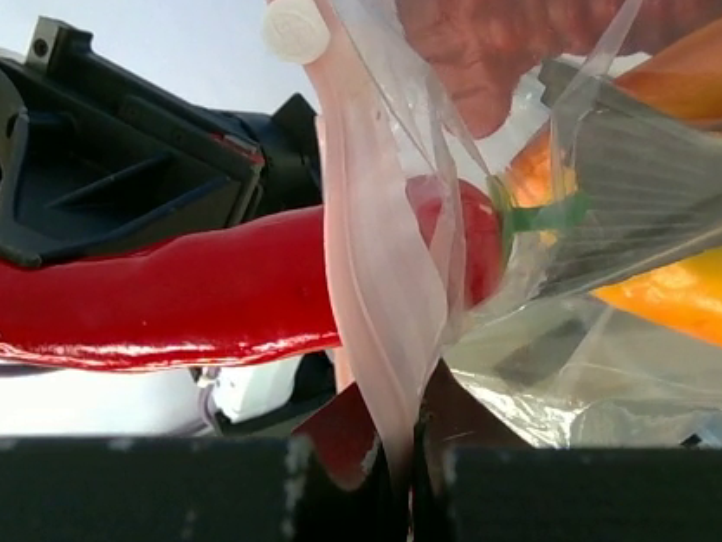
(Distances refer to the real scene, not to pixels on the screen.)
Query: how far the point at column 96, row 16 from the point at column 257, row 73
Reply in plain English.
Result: 7in
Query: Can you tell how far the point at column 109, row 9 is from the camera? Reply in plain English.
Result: The camera is 27in from the point at column 109, row 9.
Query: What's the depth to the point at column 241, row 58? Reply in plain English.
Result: I'd say 29in.
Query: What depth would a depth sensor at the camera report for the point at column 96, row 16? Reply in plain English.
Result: Depth: 27in.
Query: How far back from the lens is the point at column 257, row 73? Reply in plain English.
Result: It's 29in away.
